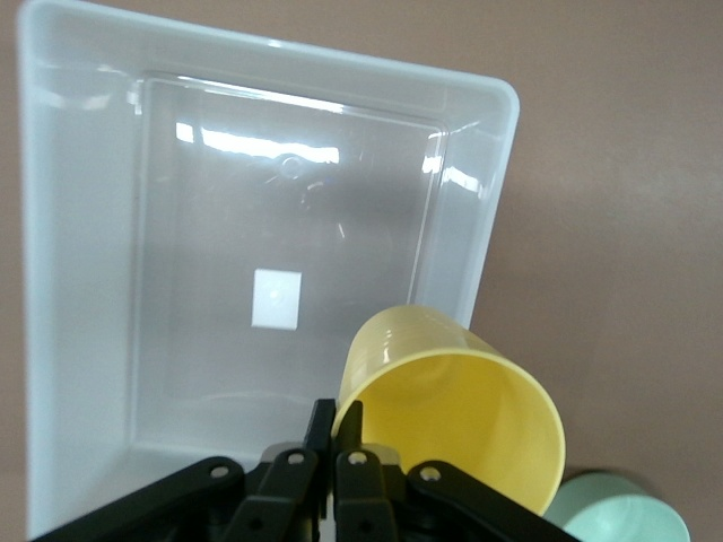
the cup at [462, 418] vs the bin at [68, 282] nearer ... the cup
line length the cup at [462, 418] to the bin at [68, 282] ... 0.240 m
estimated depth of the spot at [306, 128] ... 0.316 m
d(the spot at [3, 259], the spot at [705, 27]) ... 0.543 m
estimated depth of the spot at [528, 414] ... 0.171 m
depth to the spot at [3, 259] ... 0.324 m
the spot at [705, 27] depth from viewpoint ... 0.317 m
